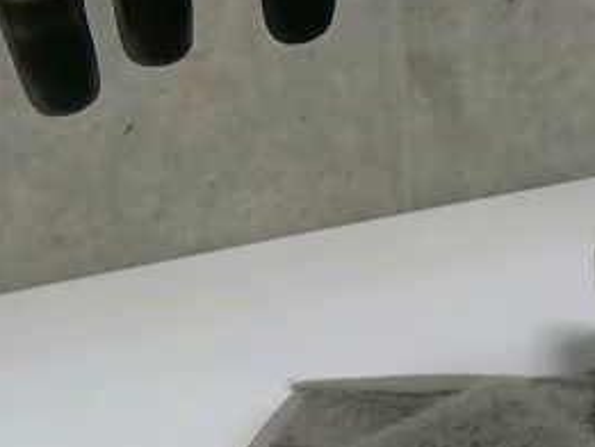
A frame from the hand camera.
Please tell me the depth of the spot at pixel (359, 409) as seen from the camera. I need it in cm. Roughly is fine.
Approximately 35 cm.
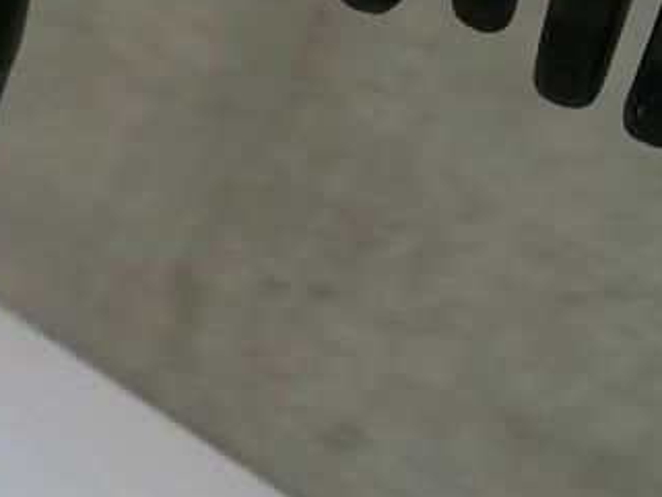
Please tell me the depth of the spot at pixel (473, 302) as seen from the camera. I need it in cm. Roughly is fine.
Approximately 64 cm.
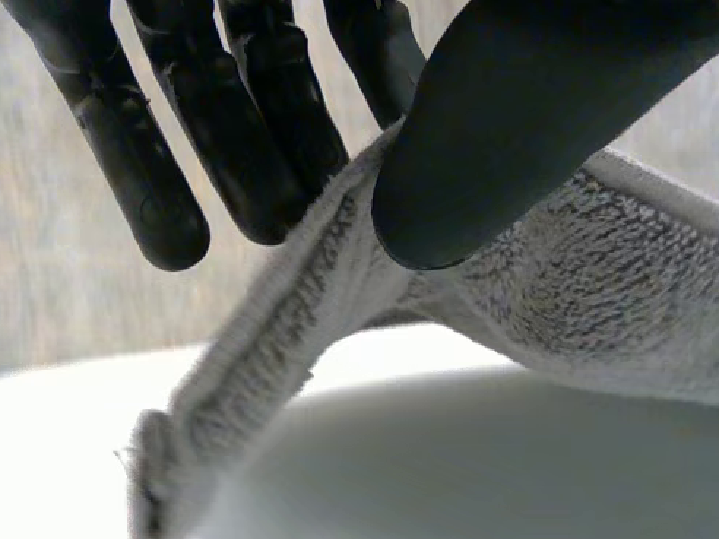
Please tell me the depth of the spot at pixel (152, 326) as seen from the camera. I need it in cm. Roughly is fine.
Approximately 66 cm.
